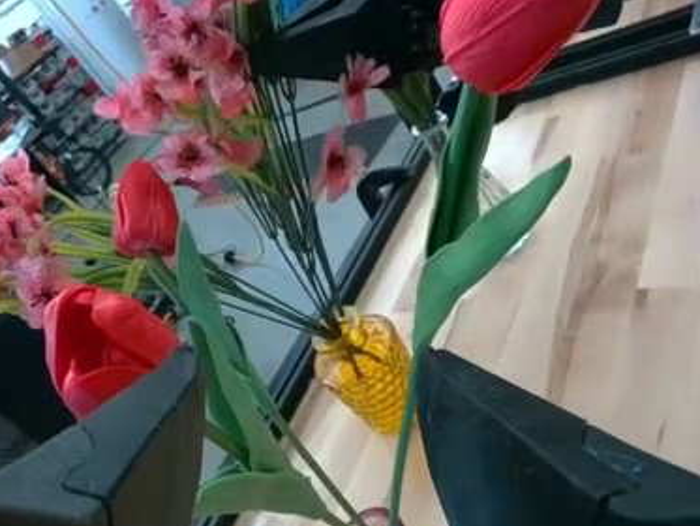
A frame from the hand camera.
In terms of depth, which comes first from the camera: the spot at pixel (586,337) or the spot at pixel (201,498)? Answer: The spot at pixel (201,498).
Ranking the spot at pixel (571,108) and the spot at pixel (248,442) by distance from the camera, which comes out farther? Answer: The spot at pixel (571,108).
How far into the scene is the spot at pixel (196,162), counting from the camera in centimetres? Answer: 29.3 cm.
